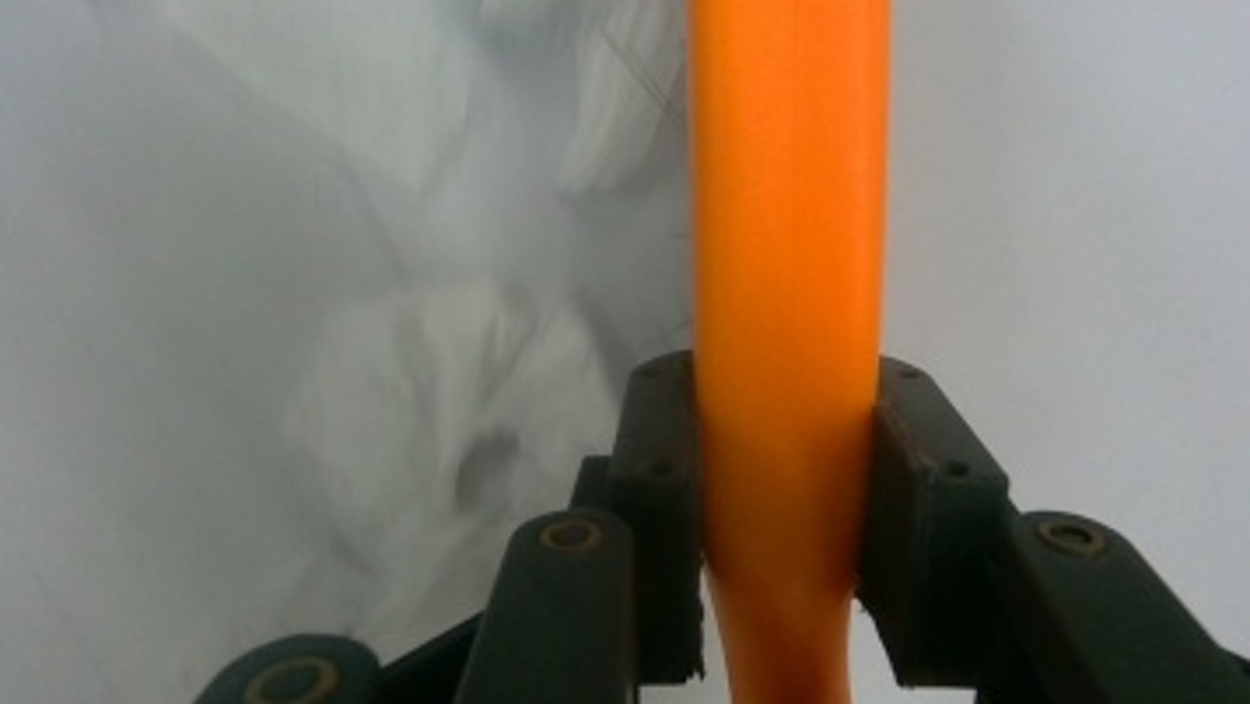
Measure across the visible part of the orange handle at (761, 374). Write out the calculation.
Real span ≈ 2.0 cm
Edge pixels: (698, 374), (873, 374)
Apparent span = 873 − 698 = 175 px
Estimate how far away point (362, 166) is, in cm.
15.9
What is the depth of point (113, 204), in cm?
15.3
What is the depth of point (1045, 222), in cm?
18.4
